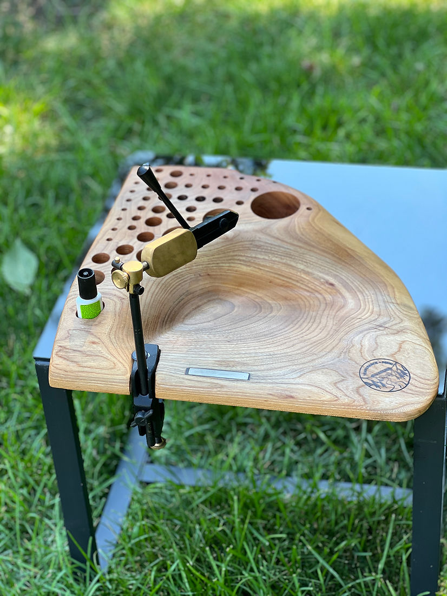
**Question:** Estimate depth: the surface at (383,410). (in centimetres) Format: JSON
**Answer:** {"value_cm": 106.4}

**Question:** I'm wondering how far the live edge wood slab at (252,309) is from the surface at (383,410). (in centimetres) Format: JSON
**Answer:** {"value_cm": 18.3}

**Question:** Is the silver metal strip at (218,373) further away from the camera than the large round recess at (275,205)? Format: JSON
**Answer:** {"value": false}

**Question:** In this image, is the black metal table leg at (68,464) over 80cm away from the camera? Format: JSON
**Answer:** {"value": true}

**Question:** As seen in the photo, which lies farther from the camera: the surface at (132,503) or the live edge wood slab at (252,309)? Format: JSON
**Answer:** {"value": "surface at (132,503)"}

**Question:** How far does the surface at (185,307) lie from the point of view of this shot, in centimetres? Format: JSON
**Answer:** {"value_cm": 117.1}

